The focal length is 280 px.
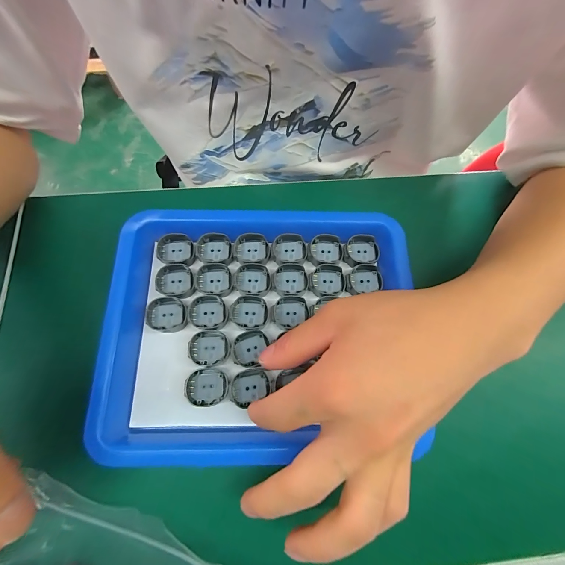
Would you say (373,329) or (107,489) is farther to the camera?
(107,489)

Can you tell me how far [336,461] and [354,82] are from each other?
9.57 inches

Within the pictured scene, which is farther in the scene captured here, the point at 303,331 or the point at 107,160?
the point at 107,160

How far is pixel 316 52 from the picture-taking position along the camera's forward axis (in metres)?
0.190

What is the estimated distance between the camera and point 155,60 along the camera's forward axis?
0.189m

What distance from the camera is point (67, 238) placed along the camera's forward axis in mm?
246

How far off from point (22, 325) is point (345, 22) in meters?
0.306

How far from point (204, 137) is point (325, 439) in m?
0.243

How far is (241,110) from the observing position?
229mm

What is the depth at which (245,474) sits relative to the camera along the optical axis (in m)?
0.204

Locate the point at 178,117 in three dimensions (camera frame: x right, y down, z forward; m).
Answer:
(-0.083, -0.131, 0.223)

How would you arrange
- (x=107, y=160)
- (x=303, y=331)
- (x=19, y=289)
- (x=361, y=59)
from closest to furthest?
1. (x=303, y=331)
2. (x=361, y=59)
3. (x=19, y=289)
4. (x=107, y=160)

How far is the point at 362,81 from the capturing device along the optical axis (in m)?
0.203

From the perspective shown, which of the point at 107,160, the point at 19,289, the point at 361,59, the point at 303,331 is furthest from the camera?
the point at 107,160

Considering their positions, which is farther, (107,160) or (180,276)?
(107,160)

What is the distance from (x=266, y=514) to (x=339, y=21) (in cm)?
27.7

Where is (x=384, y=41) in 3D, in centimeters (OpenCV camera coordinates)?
(6.1, -14.5, 16.9)

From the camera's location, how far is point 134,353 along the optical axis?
0.674 ft

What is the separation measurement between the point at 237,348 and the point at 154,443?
0.083m

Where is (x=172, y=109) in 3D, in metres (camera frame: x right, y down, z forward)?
(-0.085, -0.134, 0.218)

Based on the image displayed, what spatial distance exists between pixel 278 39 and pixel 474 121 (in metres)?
0.162

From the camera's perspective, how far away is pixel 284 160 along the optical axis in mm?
259

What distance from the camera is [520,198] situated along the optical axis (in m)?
0.220
